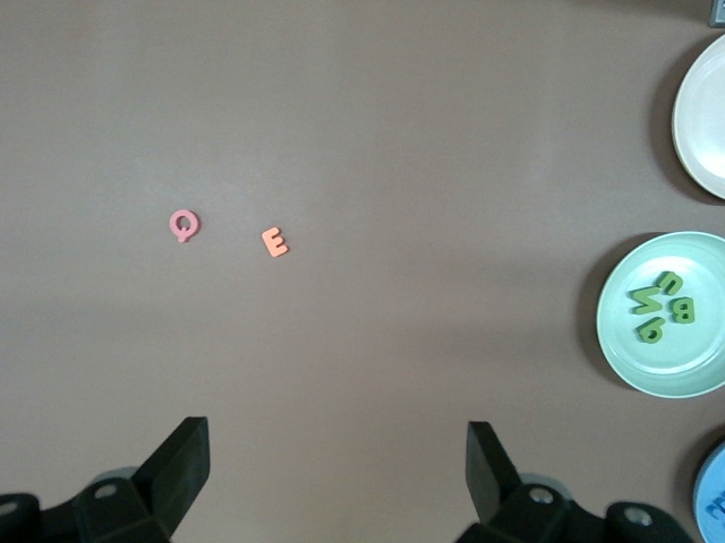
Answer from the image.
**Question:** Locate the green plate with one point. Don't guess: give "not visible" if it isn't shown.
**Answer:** (633, 361)

